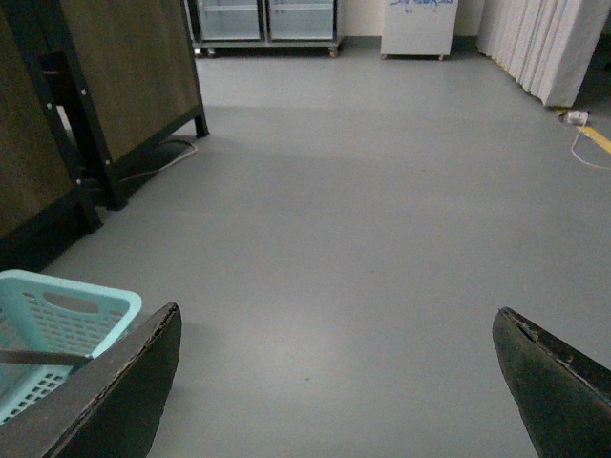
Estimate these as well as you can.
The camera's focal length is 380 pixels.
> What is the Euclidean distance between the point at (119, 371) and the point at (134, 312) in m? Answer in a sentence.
The distance of the point at (119, 371) from the point at (134, 312) is about 0.540 meters.
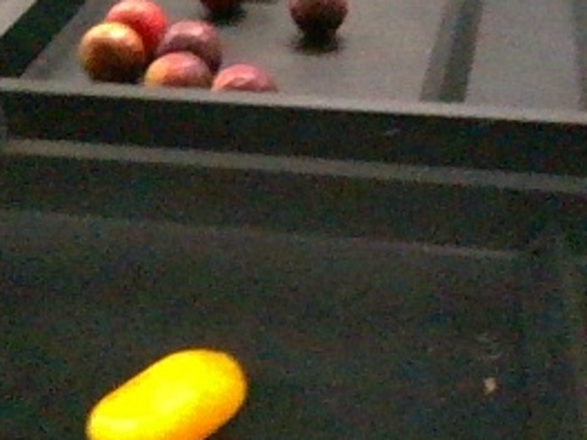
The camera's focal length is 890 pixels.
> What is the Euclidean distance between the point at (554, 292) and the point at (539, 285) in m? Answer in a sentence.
The distance of the point at (554, 292) from the point at (539, 285) is about 0.034 meters.
